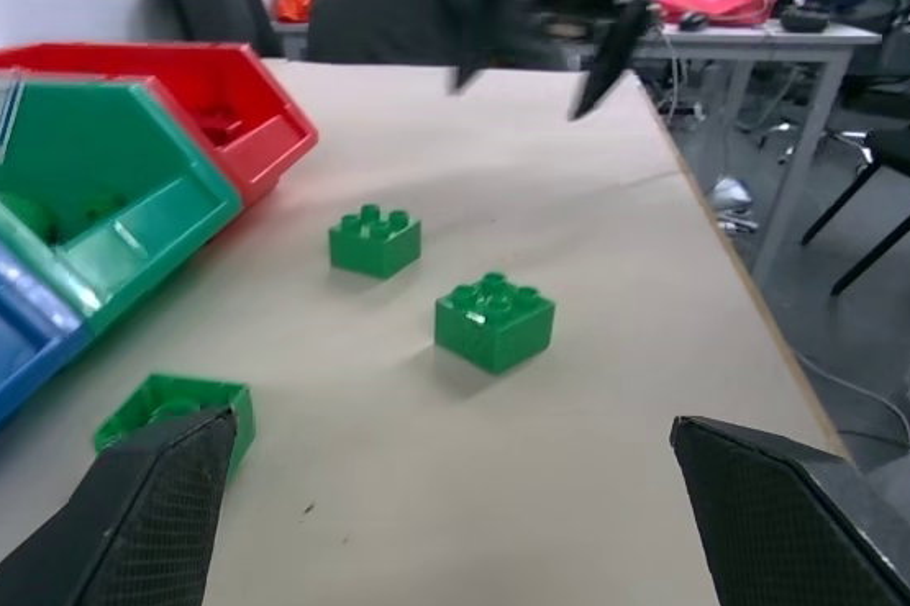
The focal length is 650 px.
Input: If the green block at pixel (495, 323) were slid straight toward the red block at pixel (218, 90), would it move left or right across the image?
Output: Left.
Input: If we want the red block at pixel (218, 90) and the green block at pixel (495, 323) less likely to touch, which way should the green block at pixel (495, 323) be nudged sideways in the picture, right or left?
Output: Right.
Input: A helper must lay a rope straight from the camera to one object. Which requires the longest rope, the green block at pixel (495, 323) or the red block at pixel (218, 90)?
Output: The red block.
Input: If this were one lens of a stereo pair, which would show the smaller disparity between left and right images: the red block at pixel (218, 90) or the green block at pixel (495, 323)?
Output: The red block.
